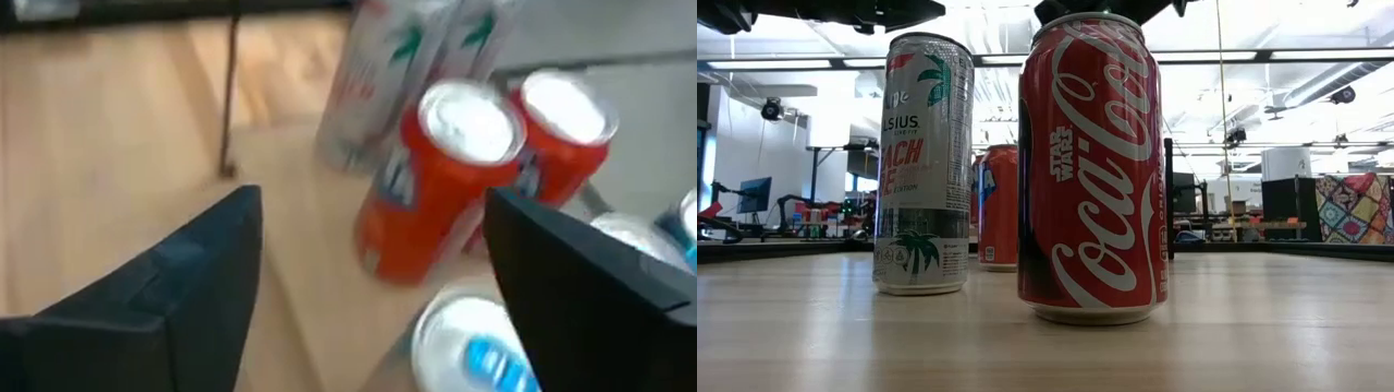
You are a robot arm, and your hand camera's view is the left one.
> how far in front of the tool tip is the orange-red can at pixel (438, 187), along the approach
That'd be 12.8 cm.
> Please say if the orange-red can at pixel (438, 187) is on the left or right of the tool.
Right, no doubt.
